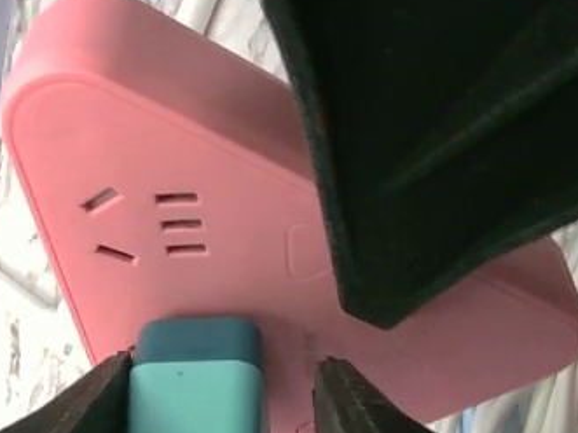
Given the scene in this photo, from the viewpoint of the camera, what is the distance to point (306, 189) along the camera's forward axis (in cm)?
12.3

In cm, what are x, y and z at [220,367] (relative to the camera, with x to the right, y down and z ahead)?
(-1.3, 2.9, 12.9)

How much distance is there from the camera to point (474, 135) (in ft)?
0.330

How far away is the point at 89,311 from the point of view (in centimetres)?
14.0

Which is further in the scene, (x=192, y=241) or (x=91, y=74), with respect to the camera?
(x=192, y=241)

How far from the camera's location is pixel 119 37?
118mm

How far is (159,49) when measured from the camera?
0.401 feet

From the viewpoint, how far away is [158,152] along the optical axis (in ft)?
0.381

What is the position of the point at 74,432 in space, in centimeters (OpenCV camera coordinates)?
(-3.2, 3.2, 9.6)

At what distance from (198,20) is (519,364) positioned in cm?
47.0

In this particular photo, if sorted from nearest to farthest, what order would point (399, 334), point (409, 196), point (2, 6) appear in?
point (409, 196)
point (399, 334)
point (2, 6)

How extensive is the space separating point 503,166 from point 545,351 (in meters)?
0.061

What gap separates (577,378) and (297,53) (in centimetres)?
27.3

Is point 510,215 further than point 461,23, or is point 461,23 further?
point 510,215

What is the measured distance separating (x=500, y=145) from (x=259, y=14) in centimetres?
47.0

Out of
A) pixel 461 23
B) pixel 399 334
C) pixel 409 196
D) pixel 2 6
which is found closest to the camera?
pixel 461 23

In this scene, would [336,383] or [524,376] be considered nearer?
[336,383]

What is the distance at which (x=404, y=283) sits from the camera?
0.127 meters

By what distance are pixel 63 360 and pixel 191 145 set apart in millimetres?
492

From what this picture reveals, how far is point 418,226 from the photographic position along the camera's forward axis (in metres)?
0.117

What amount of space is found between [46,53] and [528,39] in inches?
2.86

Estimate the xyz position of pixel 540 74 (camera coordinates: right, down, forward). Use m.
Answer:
(0.032, -0.018, 0.091)

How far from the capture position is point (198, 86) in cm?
12.1
